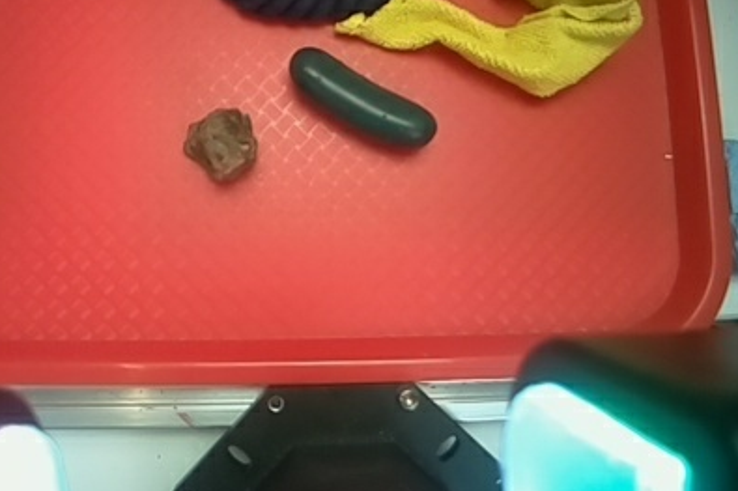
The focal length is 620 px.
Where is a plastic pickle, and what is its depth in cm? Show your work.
Position in the image: (361, 99)
Edge pixels: (289, 63), (429, 142)
Apparent size = sqrt((429 - 289)^2 + (142 - 63)^2) = 161 px
Physical size: about 7.1 cm
Depth = focal length * physical size / apparent size = 620 * 7.1 / 161 = 27.3 cm
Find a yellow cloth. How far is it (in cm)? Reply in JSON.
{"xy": [544, 55], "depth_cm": 26.7}
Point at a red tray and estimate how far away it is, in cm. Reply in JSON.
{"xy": [4, 299], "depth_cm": 28.7}
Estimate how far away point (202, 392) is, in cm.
28.6
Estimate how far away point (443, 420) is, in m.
0.269
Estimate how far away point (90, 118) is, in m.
0.293
